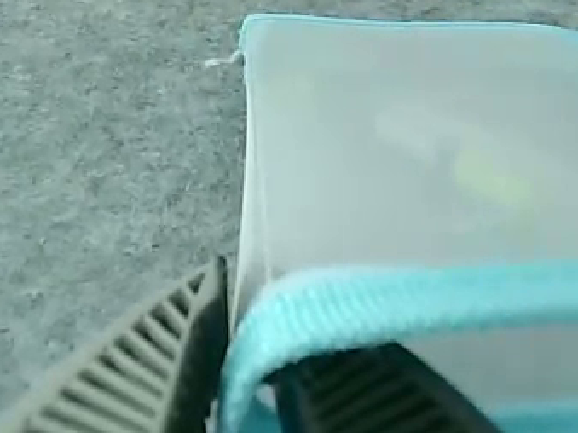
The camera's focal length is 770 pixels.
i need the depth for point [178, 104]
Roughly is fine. 0.26 m
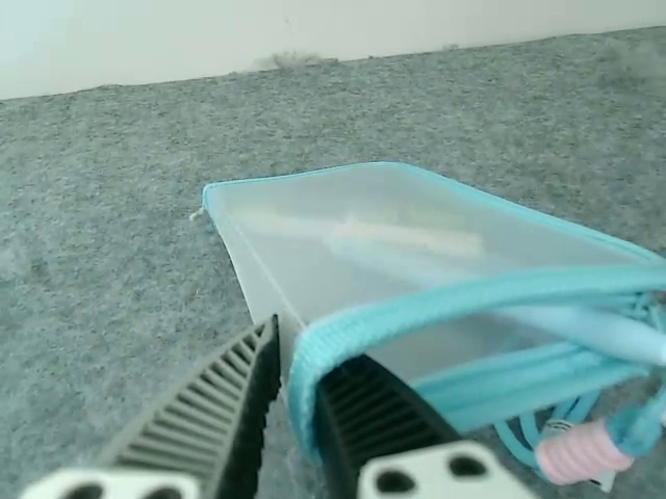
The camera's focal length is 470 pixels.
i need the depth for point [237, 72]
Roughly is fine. 0.38 m
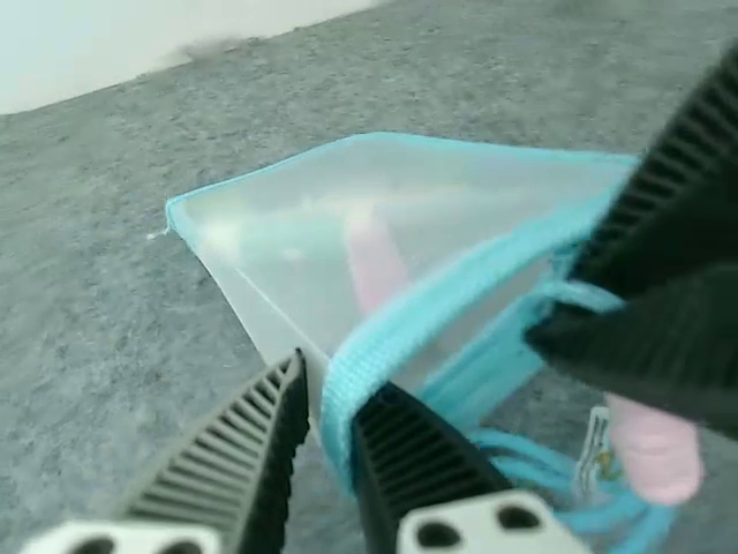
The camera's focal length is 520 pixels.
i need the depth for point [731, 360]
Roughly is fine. 0.06 m
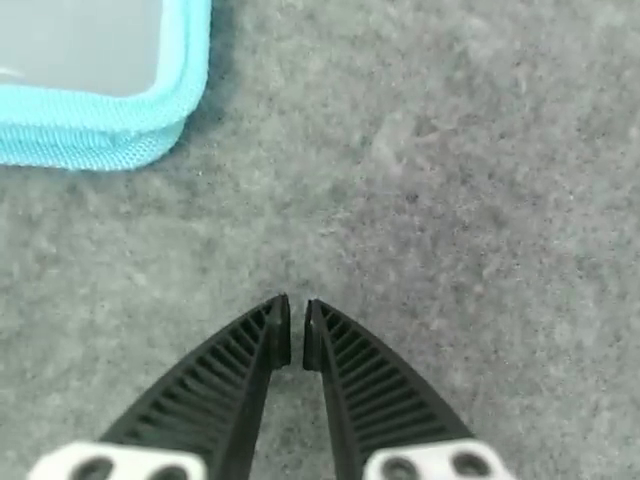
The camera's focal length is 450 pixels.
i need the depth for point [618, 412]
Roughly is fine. 0.15 m
